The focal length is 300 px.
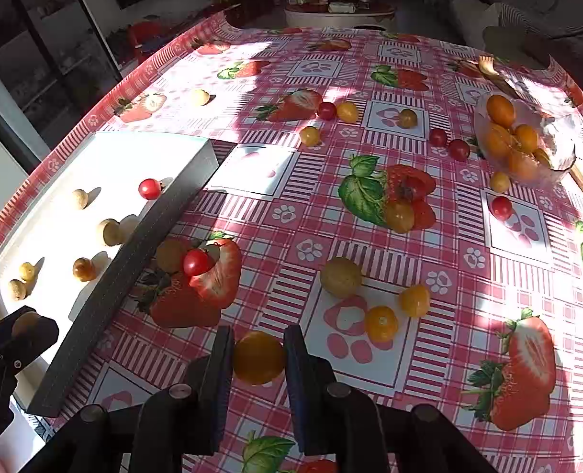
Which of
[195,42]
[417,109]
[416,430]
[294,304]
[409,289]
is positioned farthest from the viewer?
[195,42]

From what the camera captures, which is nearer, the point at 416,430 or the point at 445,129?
the point at 416,430

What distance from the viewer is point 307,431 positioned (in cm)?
6.5

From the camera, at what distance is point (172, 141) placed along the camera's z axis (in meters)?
0.275

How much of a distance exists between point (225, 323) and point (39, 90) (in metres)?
1.959

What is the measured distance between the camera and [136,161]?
1.001ft

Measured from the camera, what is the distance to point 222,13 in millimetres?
545

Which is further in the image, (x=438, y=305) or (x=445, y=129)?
(x=445, y=129)

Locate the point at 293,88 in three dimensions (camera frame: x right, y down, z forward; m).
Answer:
(0.007, -0.200, 0.362)

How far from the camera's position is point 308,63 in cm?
41.0

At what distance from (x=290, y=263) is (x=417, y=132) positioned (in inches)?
7.97

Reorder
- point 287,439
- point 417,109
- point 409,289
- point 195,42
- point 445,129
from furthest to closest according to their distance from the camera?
point 195,42 → point 417,109 → point 445,129 → point 409,289 → point 287,439

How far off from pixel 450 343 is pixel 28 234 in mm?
442

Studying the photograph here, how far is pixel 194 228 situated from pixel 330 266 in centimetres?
12.2

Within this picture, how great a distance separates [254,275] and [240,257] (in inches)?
0.79

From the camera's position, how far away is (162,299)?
0.664 ft

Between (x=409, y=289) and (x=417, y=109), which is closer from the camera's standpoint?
(x=409, y=289)

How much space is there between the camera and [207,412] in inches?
2.59

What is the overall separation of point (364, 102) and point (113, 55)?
2146 mm

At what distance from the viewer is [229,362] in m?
0.097

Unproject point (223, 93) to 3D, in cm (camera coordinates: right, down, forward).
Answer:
(-9.3, -21.1, 38.5)

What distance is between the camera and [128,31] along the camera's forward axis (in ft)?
5.246

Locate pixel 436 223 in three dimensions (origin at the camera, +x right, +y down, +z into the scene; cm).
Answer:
(11.5, -1.2, 21.4)
